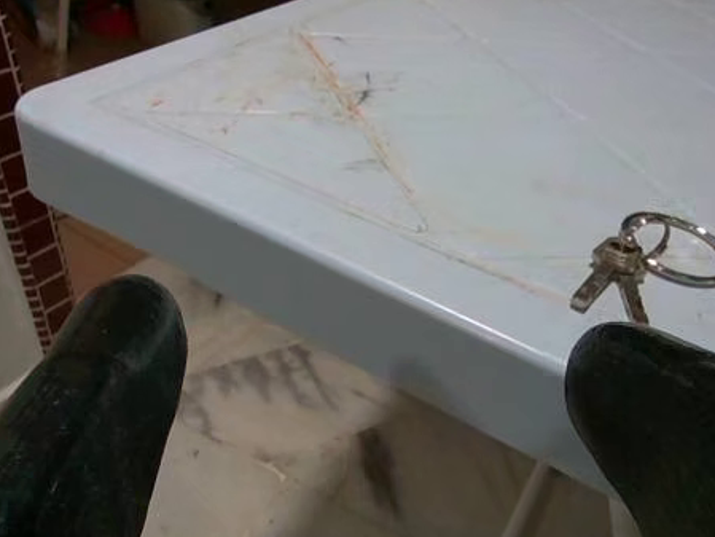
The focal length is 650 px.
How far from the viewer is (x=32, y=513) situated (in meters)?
0.055

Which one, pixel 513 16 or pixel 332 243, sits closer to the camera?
pixel 332 243

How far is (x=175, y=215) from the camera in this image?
25.9 centimetres

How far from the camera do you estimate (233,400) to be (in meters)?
1.074

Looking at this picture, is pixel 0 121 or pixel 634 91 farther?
pixel 0 121

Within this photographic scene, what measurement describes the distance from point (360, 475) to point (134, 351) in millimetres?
953

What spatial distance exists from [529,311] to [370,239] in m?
0.062

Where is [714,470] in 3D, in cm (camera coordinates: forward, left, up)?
(6.9, -3.8, -2.2)

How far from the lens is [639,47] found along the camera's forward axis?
46.2 cm

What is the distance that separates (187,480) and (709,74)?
0.834 m

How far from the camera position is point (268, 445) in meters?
1.010

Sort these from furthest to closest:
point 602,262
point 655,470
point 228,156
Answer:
point 228,156 → point 602,262 → point 655,470

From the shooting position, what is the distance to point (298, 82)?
0.345m

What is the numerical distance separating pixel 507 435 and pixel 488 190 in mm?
106

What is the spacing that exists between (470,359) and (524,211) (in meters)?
0.081

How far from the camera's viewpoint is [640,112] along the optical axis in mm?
363

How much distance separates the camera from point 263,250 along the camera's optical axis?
0.242 m

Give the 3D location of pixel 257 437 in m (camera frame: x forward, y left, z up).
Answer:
(1.019, 0.159, -0.269)

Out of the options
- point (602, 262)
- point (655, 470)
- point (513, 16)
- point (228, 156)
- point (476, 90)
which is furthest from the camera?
point (513, 16)

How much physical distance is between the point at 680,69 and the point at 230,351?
0.897m

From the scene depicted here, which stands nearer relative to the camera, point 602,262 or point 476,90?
point 602,262

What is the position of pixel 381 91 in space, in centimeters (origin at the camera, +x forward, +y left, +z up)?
(34.5, -1.2, 9.2)

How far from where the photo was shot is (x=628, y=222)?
264mm
